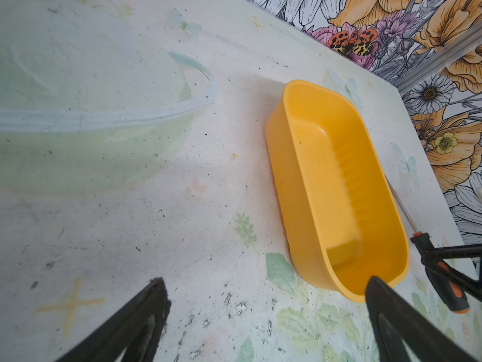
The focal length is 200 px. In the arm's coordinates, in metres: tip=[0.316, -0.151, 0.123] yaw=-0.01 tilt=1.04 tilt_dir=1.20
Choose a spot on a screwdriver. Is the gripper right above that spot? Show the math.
Screwdriver: pixel (450, 292)
Where the gripper would land: (200, 290)
Gap right in the picture ≈ 0.315 m
Gap up in the picture ≈ -0.006 m
Picture right, in the arm's axes = (cos(yaw), sin(yaw)) = (cos(-0.01), sin(-0.01)) = (1.000, -0.010)
Picture up, in the arm's axes = (-sin(yaw), cos(yaw)) = (0.010, 1.000)
Move = gap right · picture right + gap up · picture up = 0.315 · (1.000, -0.010) + (-0.006) · (0.010, 1.000) = (0.315, -0.009) m
New position = tip + move = (0.316, -0.151) + (0.315, -0.009) = (0.631, -0.160) m
Distance to move = √(0.315² + (-0.009)²) = 0.315 m
Lined up (within 0.02 m)? 0.315 ≥ 0.02, so no
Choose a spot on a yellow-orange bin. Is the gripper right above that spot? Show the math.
Yellow-orange bin: pixel (344, 228)
Where the gripper would land: (200, 290)
Gap right in the picture ≈ 0.210 m
Gap up in the picture ≈ 0.076 m
Picture right, in the arm's axes = (cos(yaw), sin(yaw)) = (cos(-0.01), sin(-0.01)) = (1.000, -0.010)
Picture up, in the arm's axes = (-sin(yaw), cos(yaw)) = (0.010, 1.000)
Move = gap right · picture right + gap up · picture up = 0.210 · (1.000, -0.010) + 0.076 · (0.010, 1.000) = (0.211, 0.074) m
New position = tip + move = (0.316, -0.151) + (0.211, 0.074) = (0.527, -0.077) m
Distance to move = √(0.211² + 0.074²) = 0.224 m
Lined up (within 0.02 m)? 0.224 ≥ 0.02, so no
